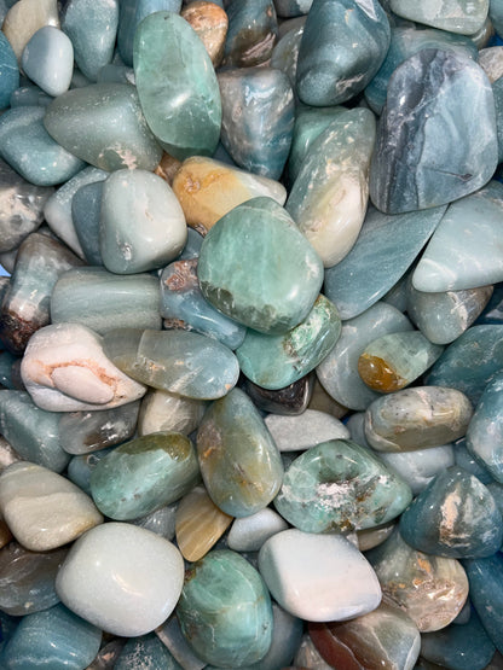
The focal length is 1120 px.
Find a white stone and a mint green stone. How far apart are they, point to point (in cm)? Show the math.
White stone: pixel (121, 578), depth: about 22.7 cm
Mint green stone: pixel (177, 86), depth: about 23.9 cm
Difference in the image plane: about 10.3 cm
Depth difference = 23.9 - 22.7 = 1.2 cm
Distance = sqrt(difference in the image plane^2 + depth difference^2) = sqrt(10.3^2 + 1.2^2) = 10.4 cm
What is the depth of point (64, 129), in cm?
24.5
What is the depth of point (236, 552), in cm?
24.0
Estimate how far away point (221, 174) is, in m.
0.243
